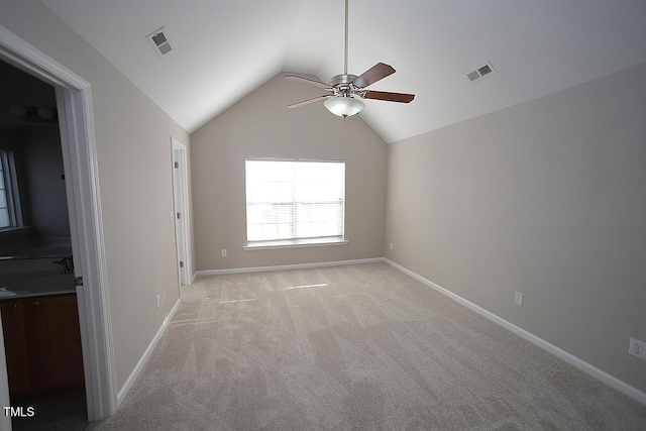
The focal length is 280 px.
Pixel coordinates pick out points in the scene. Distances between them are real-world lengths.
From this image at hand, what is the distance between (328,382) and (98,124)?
2.33 metres

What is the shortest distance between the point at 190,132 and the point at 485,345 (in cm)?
451

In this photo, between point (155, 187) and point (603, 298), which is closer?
point (603, 298)

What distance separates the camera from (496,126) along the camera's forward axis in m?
2.93

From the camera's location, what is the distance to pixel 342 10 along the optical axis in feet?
9.08

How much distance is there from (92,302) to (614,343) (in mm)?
3568

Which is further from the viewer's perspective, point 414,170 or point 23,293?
point 414,170

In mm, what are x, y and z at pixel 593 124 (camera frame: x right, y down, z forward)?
(2060, -693, 2119)

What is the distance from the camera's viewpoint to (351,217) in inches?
199

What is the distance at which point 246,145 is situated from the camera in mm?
4410

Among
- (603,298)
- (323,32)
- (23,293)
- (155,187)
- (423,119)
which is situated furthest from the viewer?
(423,119)

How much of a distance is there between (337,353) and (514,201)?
2277mm

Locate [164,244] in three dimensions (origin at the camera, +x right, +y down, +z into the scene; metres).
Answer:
(-1.66, 0.30, 2.89)

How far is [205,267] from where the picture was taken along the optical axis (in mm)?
4492

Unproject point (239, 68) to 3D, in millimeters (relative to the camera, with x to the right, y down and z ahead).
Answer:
(-946, -1674, 3156)

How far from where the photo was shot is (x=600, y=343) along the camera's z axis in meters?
2.14

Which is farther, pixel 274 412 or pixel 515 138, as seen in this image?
pixel 515 138

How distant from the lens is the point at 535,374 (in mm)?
2168

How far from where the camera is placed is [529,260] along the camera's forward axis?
267 centimetres

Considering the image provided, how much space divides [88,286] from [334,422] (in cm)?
170

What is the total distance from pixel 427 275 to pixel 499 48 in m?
2.92

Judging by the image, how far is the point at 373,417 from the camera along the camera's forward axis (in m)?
1.77

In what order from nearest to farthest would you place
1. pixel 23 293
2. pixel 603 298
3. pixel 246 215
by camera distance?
pixel 23 293, pixel 603 298, pixel 246 215
